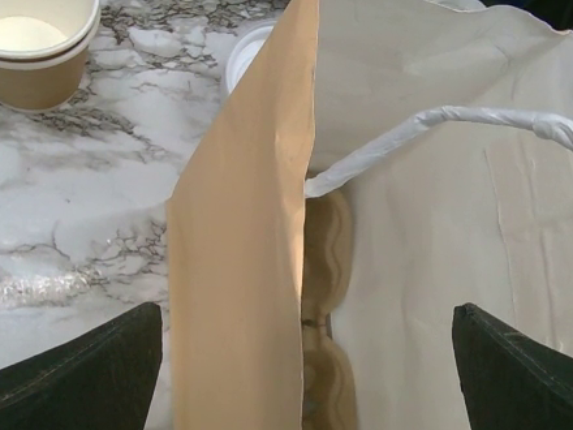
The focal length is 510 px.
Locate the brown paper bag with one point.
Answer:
[236, 325]

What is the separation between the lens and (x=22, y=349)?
1.102ft

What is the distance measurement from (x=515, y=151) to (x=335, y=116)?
0.084m

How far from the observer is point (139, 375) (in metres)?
0.131

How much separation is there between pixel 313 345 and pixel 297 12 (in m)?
0.262

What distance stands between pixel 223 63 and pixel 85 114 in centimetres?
11.7

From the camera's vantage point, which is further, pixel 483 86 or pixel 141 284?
pixel 141 284

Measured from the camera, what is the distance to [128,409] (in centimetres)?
12.3

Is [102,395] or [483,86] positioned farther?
[483,86]

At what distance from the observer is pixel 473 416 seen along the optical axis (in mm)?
123

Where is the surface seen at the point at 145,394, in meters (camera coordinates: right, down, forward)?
(-0.037, 0.048, 0.135)

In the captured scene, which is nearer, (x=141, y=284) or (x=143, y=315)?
(x=143, y=315)

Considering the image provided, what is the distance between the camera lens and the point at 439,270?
26.8 cm

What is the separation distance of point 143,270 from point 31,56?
6.11 inches

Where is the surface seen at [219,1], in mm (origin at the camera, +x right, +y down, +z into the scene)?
(-56, -178, 446)

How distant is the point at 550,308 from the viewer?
19.8 cm

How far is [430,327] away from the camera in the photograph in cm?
27.3

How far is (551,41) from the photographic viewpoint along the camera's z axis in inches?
7.58
